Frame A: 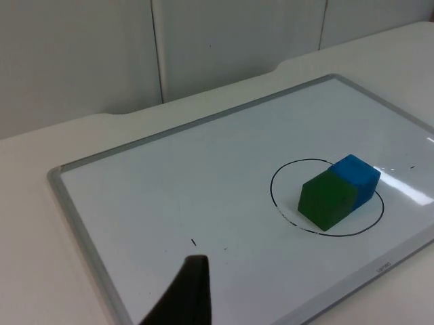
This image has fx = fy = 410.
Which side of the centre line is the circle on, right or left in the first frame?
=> right
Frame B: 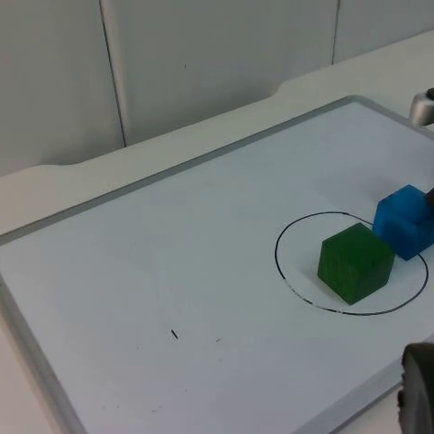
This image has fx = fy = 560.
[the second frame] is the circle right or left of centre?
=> right
